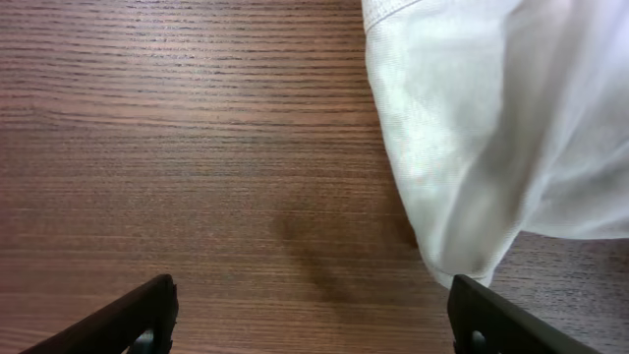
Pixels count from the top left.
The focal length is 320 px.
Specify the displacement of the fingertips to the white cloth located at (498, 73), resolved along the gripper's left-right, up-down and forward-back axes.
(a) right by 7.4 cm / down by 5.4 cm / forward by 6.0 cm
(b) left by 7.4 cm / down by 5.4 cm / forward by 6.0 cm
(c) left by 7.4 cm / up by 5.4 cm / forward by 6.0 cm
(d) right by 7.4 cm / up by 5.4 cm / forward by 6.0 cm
(d) right by 7.4 cm / up by 5.4 cm / forward by 6.0 cm
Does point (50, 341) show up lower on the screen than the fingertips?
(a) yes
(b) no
(a) yes
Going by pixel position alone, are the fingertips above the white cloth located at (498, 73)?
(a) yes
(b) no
(b) no
